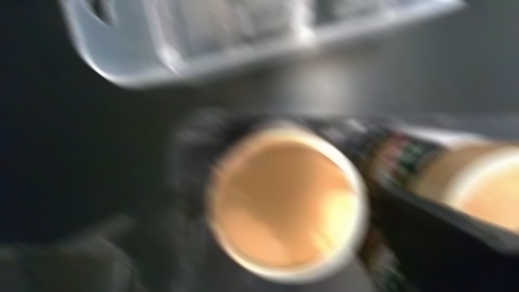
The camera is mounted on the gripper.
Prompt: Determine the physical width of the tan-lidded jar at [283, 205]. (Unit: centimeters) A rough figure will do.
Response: 5 cm

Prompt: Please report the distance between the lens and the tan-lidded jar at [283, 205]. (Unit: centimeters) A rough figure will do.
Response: 10 cm

